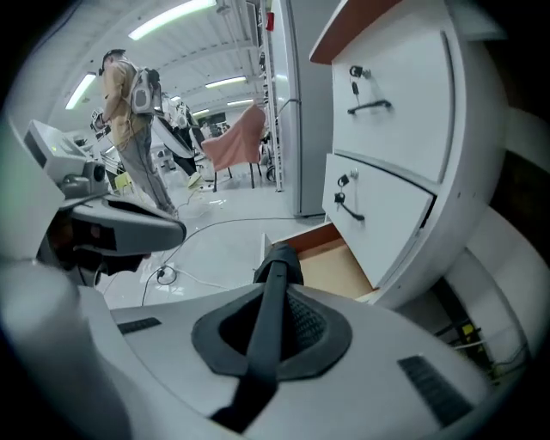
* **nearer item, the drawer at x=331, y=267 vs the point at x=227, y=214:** drawer at x=331, y=267
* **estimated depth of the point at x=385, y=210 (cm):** 16.8
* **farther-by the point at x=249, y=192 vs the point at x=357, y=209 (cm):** 116.9
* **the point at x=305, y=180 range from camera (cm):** 72.6
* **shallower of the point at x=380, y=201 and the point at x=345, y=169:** point at x=380, y=201
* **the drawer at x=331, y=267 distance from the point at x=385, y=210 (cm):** 32.3
